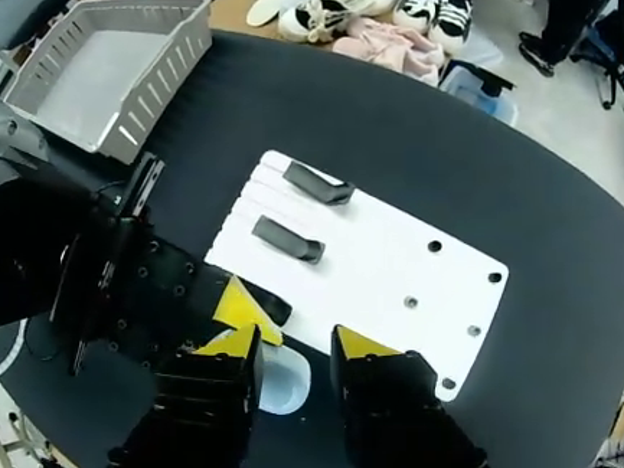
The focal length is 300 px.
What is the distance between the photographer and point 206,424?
0.206ft

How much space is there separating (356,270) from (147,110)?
30.3 cm

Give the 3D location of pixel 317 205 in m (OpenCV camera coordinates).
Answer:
(0.006, -0.029, 0.303)

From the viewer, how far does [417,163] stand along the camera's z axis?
31.8 cm

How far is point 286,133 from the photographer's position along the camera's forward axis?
32.8 cm

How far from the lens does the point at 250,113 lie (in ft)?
1.097

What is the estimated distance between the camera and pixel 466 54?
1.197 m

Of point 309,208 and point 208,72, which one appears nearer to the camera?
point 309,208

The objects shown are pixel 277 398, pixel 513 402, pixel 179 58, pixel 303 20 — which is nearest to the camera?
pixel 277 398

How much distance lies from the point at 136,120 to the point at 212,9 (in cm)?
65.5

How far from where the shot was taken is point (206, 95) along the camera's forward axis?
0.342 meters

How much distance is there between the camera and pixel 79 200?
113mm

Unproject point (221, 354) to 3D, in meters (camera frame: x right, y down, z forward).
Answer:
(-0.027, 0.038, 0.086)

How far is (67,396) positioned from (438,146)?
0.586m

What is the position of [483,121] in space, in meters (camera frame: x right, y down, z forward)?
(0.223, -0.140, 0.328)

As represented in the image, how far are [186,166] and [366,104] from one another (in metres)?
0.224

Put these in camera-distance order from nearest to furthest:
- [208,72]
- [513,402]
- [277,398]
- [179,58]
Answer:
1. [277,398]
2. [513,402]
3. [179,58]
4. [208,72]

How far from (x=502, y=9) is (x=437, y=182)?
6.969 ft

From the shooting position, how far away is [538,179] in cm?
31.3

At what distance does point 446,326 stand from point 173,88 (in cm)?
42.7

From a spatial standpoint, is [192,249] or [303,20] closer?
[192,249]

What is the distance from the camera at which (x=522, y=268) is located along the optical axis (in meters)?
0.293

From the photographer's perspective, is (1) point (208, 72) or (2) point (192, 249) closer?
(2) point (192, 249)
